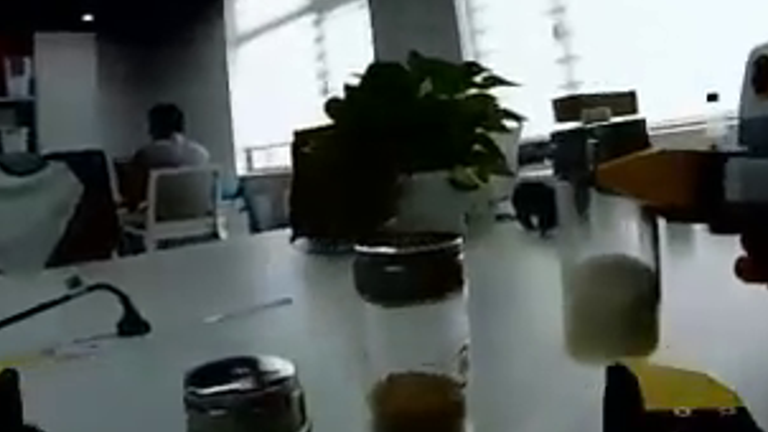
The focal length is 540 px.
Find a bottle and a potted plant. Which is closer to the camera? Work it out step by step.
Bottle: pixel (245, 402), depth ≈ 16.4 cm
Potted plant: pixel (410, 148), depth ≈ 101.1 cm
Compare the depths: 16.4 < 101.1
Closer: bottle
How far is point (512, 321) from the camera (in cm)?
45.3
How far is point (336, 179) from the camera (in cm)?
110.9
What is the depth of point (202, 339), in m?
0.502
